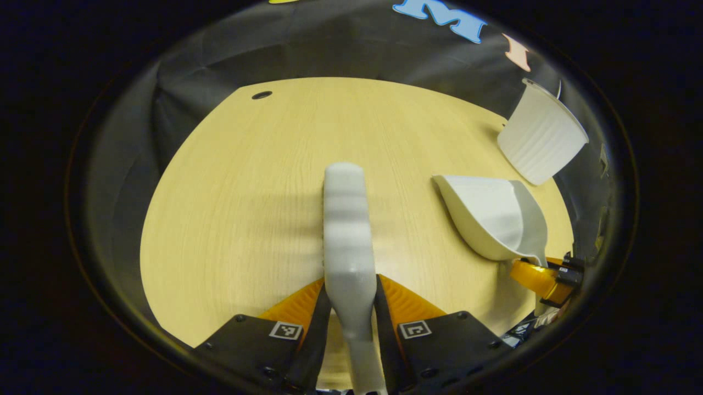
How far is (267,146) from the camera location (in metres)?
0.244

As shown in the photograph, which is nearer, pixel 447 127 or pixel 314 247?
pixel 314 247

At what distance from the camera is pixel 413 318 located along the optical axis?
2.99 inches

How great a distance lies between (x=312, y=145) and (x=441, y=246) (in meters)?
0.241

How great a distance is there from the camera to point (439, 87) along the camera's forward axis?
460 millimetres

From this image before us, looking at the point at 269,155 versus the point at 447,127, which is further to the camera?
the point at 447,127

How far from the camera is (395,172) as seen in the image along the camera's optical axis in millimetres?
233

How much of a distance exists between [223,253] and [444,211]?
281mm

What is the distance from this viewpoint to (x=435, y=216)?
200mm

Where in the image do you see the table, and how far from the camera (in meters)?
(230,181), 0.205 meters

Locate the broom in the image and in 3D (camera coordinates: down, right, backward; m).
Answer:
[346, 225], at (0.024, -0.004, -0.141)

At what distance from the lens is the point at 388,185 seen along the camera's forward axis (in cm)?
22.0

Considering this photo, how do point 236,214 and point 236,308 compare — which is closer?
point 236,308

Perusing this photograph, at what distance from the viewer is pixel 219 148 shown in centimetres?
23.9

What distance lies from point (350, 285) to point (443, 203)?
17.1cm

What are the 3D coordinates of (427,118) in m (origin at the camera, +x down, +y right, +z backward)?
(-0.211, 0.173, -0.332)

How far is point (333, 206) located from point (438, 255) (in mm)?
135

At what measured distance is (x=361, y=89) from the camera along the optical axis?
388 millimetres

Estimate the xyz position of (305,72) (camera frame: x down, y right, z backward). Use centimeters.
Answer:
(-47.9, -15.3, -41.3)
